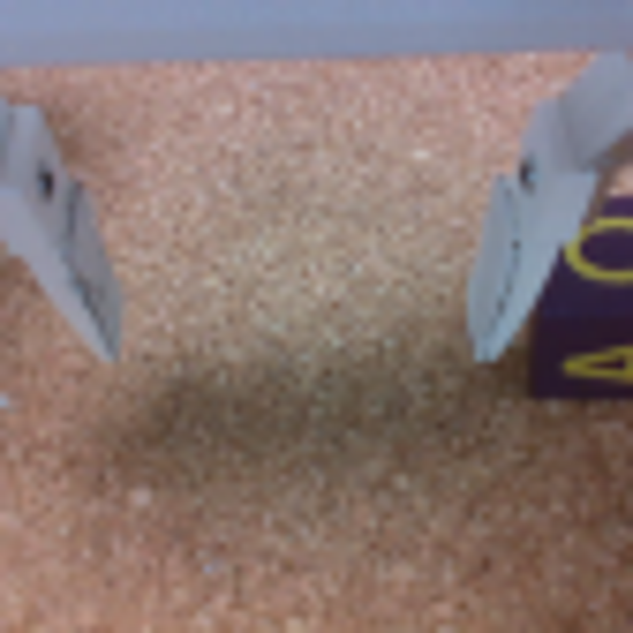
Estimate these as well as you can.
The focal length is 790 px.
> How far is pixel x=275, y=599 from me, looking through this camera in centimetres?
16.9 cm
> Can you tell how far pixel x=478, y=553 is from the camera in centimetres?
17.0 cm
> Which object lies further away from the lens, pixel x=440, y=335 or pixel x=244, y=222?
pixel x=244, y=222
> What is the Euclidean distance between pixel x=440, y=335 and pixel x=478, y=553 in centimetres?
5.9 cm
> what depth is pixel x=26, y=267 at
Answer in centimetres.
24.0 cm
